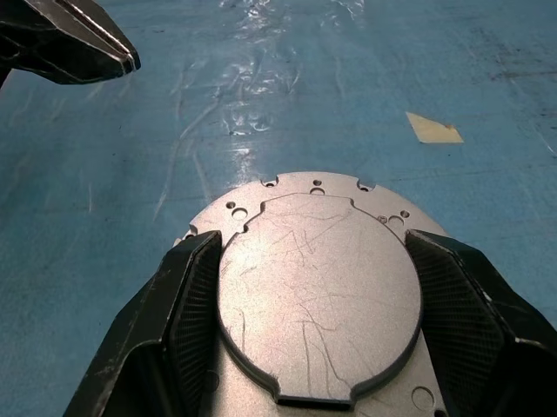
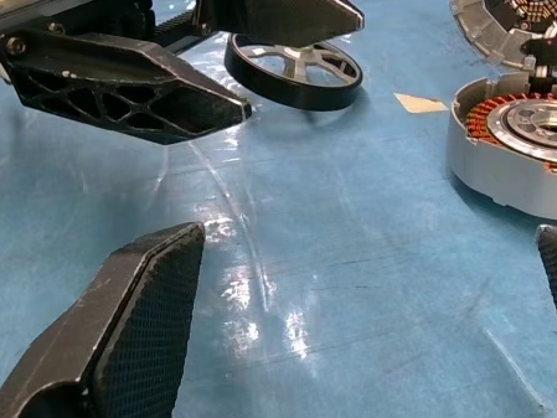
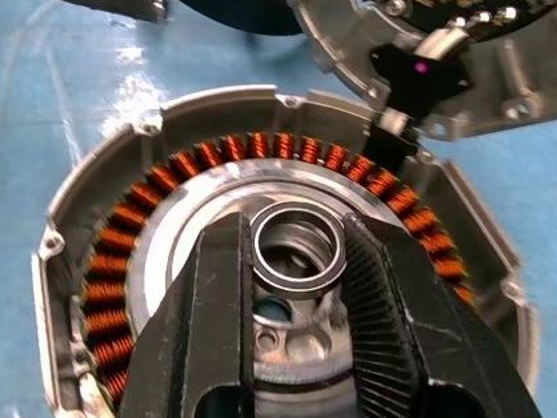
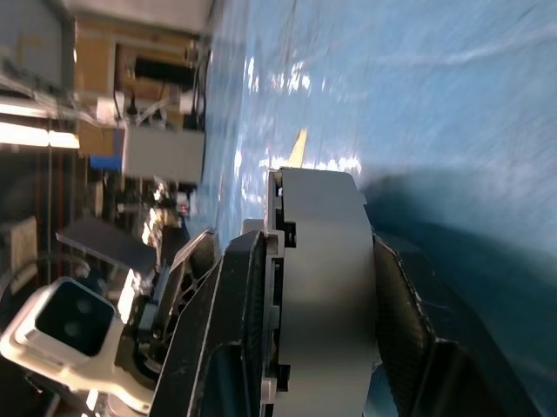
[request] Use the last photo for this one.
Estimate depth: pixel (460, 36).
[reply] about 3.8 inches
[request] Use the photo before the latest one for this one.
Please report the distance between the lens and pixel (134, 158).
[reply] about 4.5 inches
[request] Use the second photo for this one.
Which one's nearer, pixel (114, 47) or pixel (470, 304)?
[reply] pixel (114, 47)
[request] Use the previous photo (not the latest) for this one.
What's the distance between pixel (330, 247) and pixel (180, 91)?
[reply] about 3.4 inches
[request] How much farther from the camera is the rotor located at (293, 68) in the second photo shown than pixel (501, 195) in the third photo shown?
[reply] 4.3 inches
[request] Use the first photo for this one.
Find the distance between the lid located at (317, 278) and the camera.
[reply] about 3.4 inches
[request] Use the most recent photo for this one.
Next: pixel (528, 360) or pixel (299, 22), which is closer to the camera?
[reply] pixel (528, 360)
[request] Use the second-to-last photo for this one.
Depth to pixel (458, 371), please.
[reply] about 2.4 inches
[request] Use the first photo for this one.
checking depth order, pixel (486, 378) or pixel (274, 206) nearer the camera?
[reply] pixel (486, 378)
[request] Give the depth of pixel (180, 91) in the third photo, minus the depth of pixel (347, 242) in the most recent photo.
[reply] 3.2 inches
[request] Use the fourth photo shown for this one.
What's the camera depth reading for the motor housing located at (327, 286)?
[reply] about 3.2 inches
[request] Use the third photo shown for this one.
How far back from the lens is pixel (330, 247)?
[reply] about 4.1 inches
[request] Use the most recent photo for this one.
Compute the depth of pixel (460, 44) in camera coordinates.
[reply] about 3.7 inches
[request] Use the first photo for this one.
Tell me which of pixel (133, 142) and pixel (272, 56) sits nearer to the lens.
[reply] pixel (133, 142)
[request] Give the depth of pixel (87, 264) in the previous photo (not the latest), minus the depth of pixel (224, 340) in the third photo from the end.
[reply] -2.3 inches
